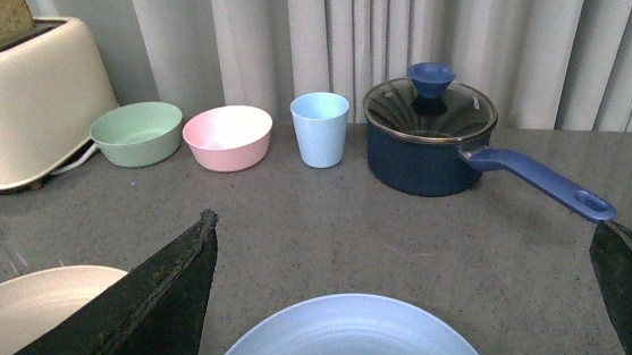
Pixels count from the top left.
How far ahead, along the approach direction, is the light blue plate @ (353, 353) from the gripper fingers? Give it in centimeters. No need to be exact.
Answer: 15
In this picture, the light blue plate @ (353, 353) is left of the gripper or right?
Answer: left
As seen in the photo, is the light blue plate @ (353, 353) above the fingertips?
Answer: no
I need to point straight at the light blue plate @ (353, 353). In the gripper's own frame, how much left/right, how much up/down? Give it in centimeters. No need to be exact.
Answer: left: 2, down: 27
